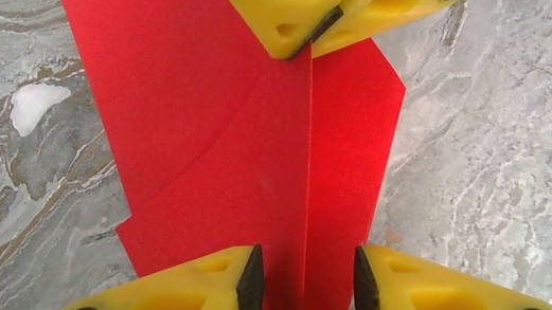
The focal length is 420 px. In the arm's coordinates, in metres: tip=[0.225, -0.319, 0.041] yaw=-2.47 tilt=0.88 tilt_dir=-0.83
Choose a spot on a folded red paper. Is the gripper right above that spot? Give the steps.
Folded red paper: pixel (223, 133)
Where the gripper would land: (315, 274)
Gap right in the image: about -0.029 m
Gap up in the image: about 0.042 m
Image right, in the arm's axes = (cos(yaw), sin(yaw)) = (cos(-2.47), sin(-2.47)) = (-0.783, -0.622)
Image up, in the arm's axes = (-sin(yaw), cos(yaw)) = (0.622, -0.783)
Move = gap right * image right + gap up * image up = -0.029 * (-0.783, -0.622) + 0.042 * (0.622, -0.783) = (0.049, -0.015) m
Goal = tip + move = (0.225, -0.319) + (0.049, -0.015) = (0.274, -0.334) m
Length of the move = sqrt(0.049^2 + (-0.015)^2) = 0.051 m
Lined up (within 0.02 m)? 0.051 >= 0.02, so no
